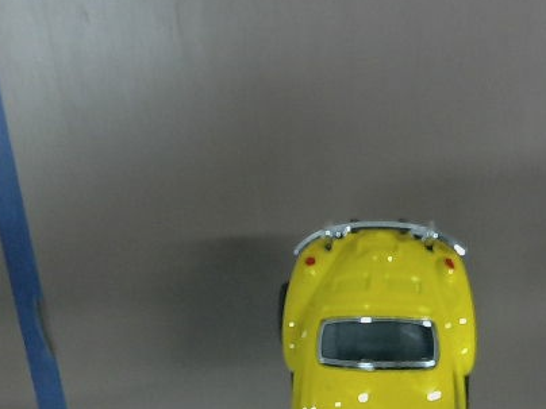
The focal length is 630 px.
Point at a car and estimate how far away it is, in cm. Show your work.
Location: (380, 334)
Edge pixels: (292, 387), (466, 387)
Apparent span = 466 - 292 = 174 px
True span ≈ 3.8 cm
Distance = focal length * true span / apparent span = 630 * 3.8 / 174 = 13.8 cm
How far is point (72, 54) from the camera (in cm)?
18.9
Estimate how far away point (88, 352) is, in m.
0.21
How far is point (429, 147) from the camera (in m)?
0.19
